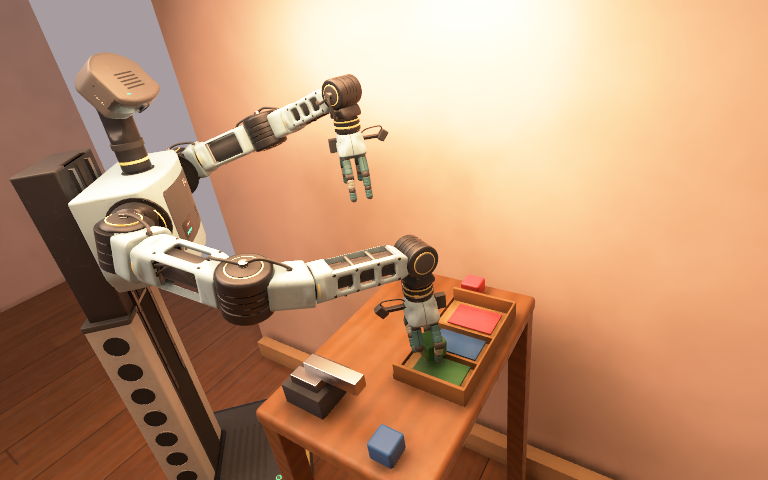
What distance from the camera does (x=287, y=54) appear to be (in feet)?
4.276

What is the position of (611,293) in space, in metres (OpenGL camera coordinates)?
(0.574, -0.135, -1.089)

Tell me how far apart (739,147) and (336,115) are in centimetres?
79.3

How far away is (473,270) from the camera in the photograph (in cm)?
129.4

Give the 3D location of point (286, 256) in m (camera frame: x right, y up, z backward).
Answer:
(-0.406, -0.069, -1.795)

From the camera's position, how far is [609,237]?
3.369 ft

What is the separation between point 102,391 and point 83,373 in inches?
9.32

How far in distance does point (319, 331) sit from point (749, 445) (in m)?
1.472

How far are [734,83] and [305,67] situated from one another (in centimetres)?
103.3

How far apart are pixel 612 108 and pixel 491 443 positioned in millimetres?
1167

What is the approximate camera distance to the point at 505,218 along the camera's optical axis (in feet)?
3.790

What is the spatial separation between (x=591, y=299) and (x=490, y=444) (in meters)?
0.707

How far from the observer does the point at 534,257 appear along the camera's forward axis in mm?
1161

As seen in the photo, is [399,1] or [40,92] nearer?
[399,1]

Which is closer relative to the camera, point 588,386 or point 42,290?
point 588,386

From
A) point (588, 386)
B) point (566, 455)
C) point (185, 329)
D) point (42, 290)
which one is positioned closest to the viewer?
point (588, 386)

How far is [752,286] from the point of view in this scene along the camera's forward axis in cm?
91.0

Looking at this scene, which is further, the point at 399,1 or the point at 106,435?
the point at 106,435

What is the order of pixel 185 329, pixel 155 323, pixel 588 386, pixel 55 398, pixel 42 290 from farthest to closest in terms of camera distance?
pixel 42 290
pixel 185 329
pixel 55 398
pixel 588 386
pixel 155 323

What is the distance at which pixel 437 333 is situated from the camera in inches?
33.17

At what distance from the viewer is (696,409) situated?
1.107 metres

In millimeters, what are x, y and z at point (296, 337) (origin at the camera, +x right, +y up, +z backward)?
(-418, -466, -2060)

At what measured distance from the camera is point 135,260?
72.1 centimetres
